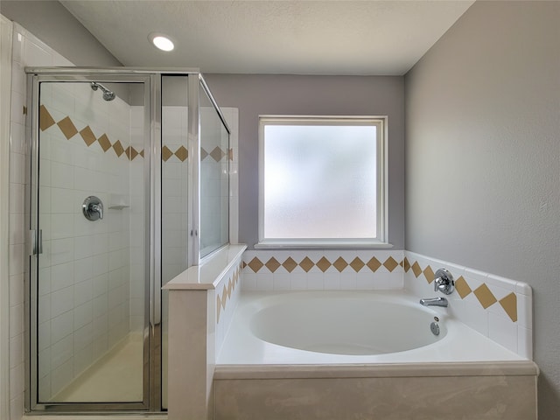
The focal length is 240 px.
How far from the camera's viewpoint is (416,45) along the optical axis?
1584 mm

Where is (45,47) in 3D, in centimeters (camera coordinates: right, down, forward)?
(-116, -80, 121)

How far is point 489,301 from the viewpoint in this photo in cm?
117

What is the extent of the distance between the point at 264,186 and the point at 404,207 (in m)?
1.13

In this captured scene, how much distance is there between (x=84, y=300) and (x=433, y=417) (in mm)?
1818

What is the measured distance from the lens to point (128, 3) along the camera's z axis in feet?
4.17

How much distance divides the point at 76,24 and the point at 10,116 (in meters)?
0.71

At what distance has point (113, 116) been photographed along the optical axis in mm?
1447

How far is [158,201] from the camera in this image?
1203mm

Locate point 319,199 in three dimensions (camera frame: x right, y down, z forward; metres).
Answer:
(0.33, -0.08, 2.01)

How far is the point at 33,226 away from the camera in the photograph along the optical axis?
3.79ft

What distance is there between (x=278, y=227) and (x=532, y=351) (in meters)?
1.51

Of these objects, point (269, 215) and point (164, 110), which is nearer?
point (164, 110)

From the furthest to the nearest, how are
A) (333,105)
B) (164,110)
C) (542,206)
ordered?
(333,105) > (164,110) > (542,206)

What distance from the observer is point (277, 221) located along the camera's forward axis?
2.00m

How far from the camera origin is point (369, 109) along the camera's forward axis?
1941mm

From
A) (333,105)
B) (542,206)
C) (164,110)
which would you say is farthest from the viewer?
(333,105)

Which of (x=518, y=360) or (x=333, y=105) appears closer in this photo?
(x=518, y=360)

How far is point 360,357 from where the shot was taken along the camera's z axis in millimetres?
1020

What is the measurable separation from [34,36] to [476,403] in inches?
98.6

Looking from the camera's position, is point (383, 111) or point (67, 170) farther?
point (383, 111)

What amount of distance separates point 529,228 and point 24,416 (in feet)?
7.60

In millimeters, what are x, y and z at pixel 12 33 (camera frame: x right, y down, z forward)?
(-1169, -771, 1068)
